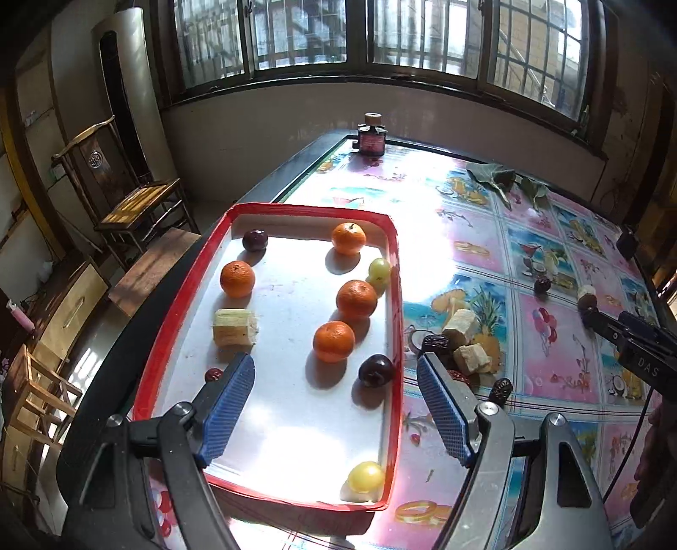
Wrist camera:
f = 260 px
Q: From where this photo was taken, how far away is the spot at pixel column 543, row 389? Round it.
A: 7 in, roughly.
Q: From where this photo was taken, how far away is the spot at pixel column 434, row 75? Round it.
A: 35 in, roughly.
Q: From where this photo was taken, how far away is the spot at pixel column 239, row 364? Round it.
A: 4 in, roughly.
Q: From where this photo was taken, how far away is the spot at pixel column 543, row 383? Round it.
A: 7 in, roughly.
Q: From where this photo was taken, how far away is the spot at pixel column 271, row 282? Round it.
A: 11 in, roughly.
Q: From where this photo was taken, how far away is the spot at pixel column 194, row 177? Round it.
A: 63 in, roughly.
